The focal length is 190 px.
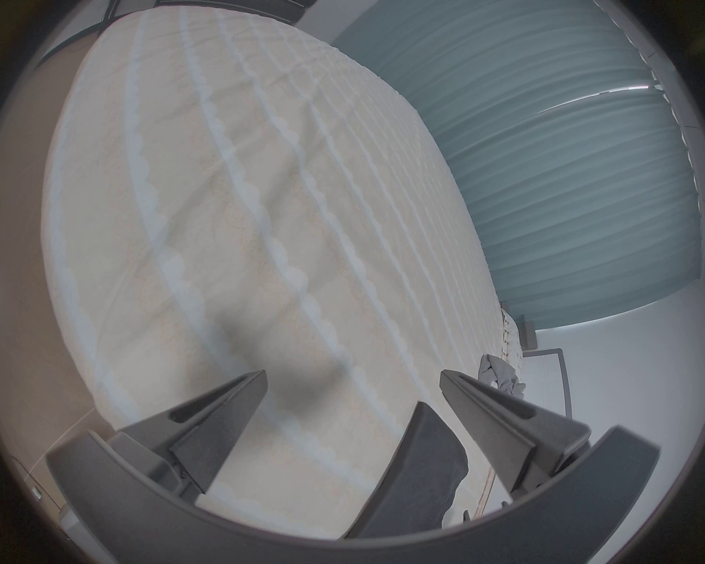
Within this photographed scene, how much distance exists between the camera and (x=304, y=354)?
5.81 inches

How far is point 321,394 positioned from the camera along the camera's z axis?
0.489ft

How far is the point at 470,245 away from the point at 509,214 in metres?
0.785

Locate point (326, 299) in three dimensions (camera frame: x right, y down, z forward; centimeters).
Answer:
(-2.3, 1.6, 17.5)

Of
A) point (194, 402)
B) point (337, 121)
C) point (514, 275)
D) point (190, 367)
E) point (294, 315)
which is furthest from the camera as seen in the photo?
point (514, 275)

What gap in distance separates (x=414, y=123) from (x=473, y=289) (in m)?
0.749

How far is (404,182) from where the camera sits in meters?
0.366

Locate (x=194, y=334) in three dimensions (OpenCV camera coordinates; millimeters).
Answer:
(-98, 33, 97)

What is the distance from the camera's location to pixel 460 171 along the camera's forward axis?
1171mm

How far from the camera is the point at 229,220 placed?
127 mm

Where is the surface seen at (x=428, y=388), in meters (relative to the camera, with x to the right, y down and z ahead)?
(0.122, 0.168, 0.265)

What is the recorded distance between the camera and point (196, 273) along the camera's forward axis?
105 millimetres

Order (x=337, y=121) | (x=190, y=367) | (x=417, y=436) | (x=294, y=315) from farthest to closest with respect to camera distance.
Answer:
(x=337, y=121)
(x=417, y=436)
(x=294, y=315)
(x=190, y=367)

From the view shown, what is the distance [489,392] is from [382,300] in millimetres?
174

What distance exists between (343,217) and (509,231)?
1550 mm

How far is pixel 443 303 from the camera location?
1.191ft

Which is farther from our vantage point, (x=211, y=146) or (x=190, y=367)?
(x=211, y=146)

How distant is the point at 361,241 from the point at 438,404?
0.984ft

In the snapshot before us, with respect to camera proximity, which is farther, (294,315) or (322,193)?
(322,193)

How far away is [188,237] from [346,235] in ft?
0.496

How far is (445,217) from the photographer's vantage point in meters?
0.537

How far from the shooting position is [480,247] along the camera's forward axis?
3.297ft

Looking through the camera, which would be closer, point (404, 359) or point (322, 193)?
point (322, 193)
